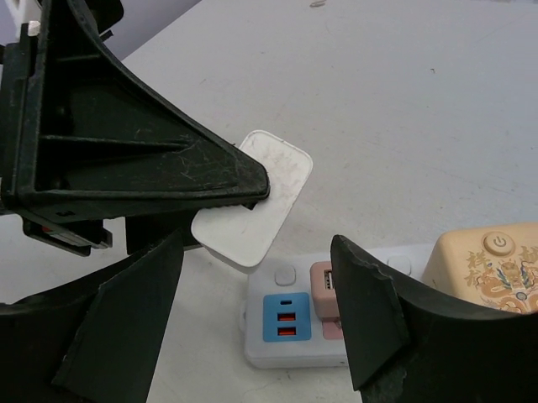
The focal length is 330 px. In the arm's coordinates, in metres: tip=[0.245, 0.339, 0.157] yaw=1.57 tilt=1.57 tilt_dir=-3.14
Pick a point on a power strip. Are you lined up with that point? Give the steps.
Power strip: pixel (287, 336)
Going straight down, the gripper lands at: (255, 243)
Offset right in the image ≈ -0.007 m (measured in the arm's xy plane; from this camera angle, the point appears right of the landing spot)
Offset up in the image ≈ -0.008 m
Image right, in the arm's axes = (cos(yaw), sin(yaw)) = (cos(1.57), sin(1.57)) = (0.001, 1.000)
Image up, in the arm's axes = (-sin(yaw), cos(yaw)) = (-1.000, 0.001)
Move = offset right * image right + offset up * image up = -0.007 * (0.001, 1.000) + (-0.008) * (-1.000, 0.001) = (0.008, -0.007) m
Target = tip + move = (0.245, 0.339) + (0.008, -0.007) = (0.253, 0.332) m
Distance to move = sqrt(0.008^2 + (-0.007)^2) = 0.011 m
Lined up (within 0.02 m)? 0.011 < 0.02, so yes
